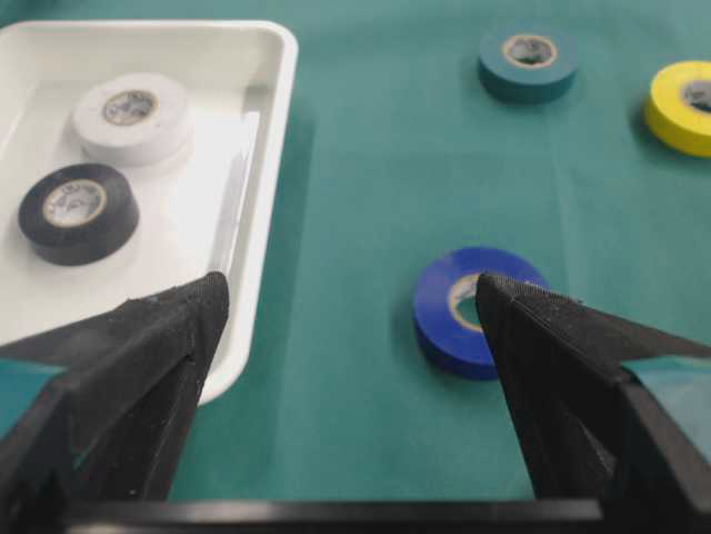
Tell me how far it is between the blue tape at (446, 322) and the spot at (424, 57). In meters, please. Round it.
That's roughly 0.25 m.

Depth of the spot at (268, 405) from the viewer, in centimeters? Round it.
I'd estimate 37 cm.

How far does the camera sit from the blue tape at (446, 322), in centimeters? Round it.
38 cm, roughly.

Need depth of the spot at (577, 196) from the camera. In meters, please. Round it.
0.45 m.

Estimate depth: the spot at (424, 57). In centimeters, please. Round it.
The spot at (424, 57) sits about 53 cm away.

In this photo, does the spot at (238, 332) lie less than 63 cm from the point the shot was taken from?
yes

